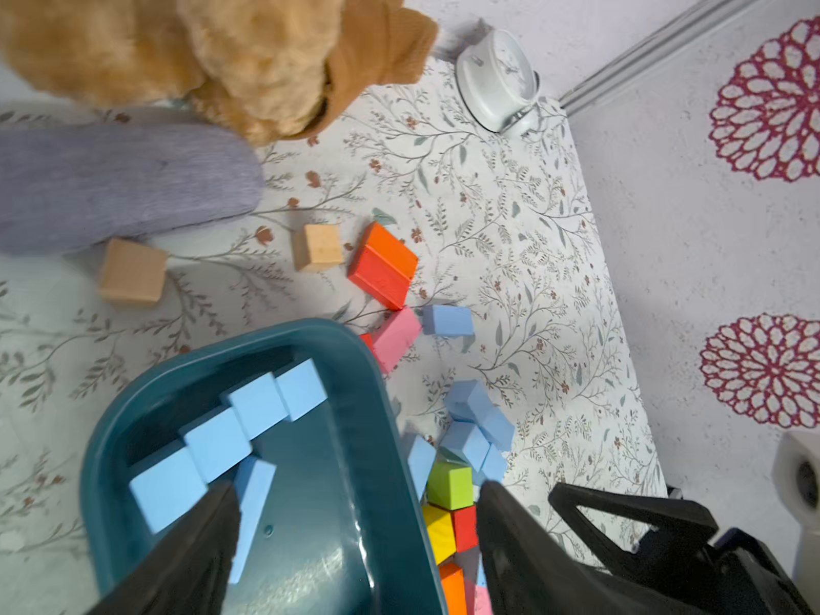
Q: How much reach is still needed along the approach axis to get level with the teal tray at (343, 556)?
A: Roughly 8.5 cm ahead of the tips.
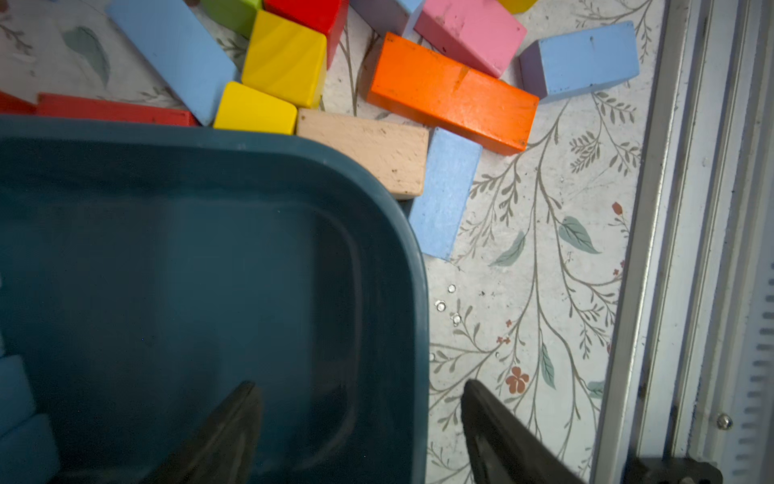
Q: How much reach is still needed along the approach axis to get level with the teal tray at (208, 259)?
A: Roughly 5.4 cm ahead of the tips.
